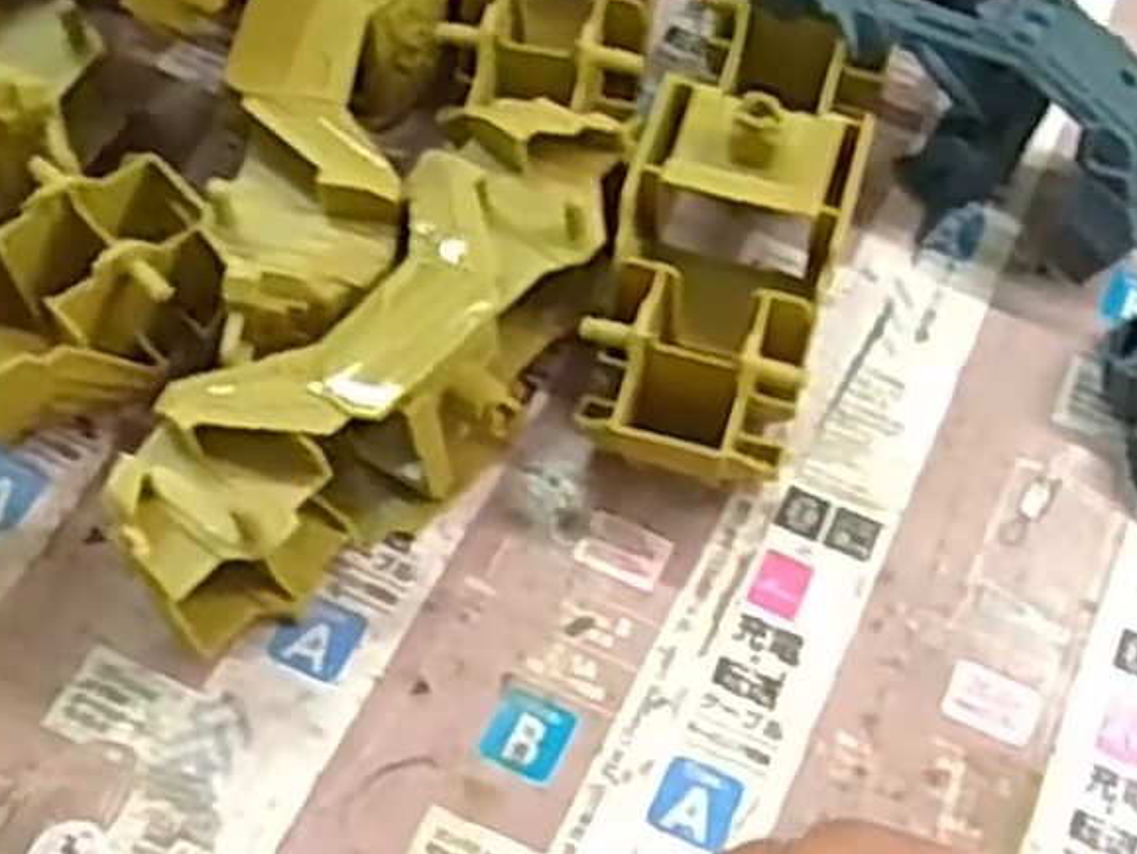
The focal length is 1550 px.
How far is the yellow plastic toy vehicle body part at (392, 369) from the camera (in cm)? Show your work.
Edge pixels: (153, 595), (624, 141)
Physical size ≈ 16.5 cm
Size in pixels = sqrt((624 - 153)^2 + (595 - 141)^2) = 654 px
Depth = focal length * physical size / size in pixels = 1550 * 16.5 / 654 = 39.1 cm
